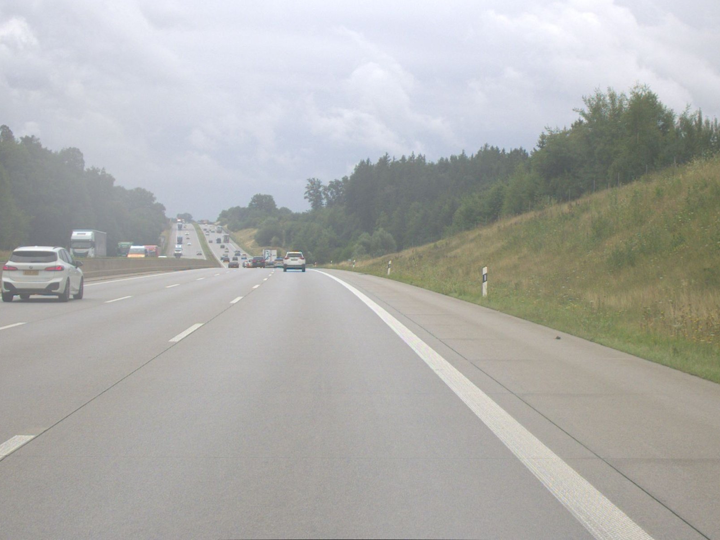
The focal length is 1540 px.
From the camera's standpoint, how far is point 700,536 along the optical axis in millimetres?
8278

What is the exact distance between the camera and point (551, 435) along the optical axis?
41.4 ft

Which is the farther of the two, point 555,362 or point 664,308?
point 664,308

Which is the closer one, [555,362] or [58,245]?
[555,362]

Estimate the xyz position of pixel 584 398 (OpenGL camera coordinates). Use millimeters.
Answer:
(2279, -1292, -15699)

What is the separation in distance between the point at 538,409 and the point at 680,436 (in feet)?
6.88

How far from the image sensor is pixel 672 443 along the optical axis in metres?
12.3

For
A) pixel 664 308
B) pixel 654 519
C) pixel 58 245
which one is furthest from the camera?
pixel 58 245

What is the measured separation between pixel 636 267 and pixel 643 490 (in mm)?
41652

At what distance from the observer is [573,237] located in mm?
77759

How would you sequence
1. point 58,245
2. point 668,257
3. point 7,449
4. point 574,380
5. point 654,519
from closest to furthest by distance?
point 654,519, point 7,449, point 574,380, point 58,245, point 668,257

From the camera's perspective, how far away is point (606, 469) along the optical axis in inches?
417

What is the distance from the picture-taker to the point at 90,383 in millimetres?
16858

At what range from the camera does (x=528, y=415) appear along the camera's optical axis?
14.1 meters

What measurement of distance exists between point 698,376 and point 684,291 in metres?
22.1

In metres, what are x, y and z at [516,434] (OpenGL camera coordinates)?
(1.29, -1.34, -12.67)

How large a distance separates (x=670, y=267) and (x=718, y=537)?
37857mm

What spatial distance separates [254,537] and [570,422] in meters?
6.01

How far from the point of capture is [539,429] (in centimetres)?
1310

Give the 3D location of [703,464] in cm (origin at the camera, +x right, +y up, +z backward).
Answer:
(244, -137, -1097)

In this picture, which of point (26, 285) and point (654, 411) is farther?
point (26, 285)

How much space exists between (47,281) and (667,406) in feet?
88.7

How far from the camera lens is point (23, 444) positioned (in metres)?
11.7
